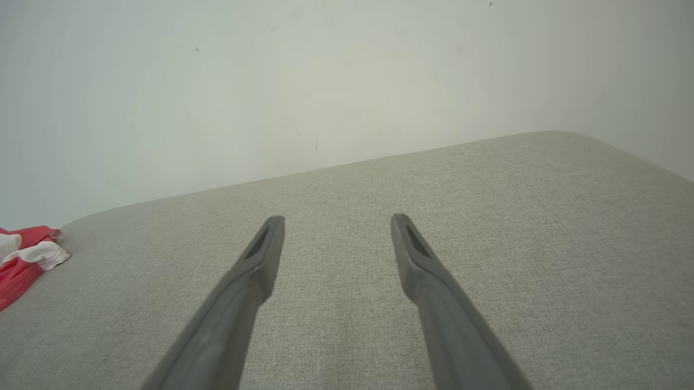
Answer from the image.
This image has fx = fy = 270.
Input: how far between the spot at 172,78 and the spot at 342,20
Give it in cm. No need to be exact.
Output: ~38 cm
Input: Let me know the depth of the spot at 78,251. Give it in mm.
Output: ~372 mm
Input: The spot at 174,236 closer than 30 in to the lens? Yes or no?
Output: yes
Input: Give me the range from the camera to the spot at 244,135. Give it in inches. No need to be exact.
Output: ~24 in
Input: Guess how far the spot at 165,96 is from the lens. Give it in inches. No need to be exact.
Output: ~23 in
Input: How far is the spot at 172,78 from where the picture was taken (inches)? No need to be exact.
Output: ~22 in
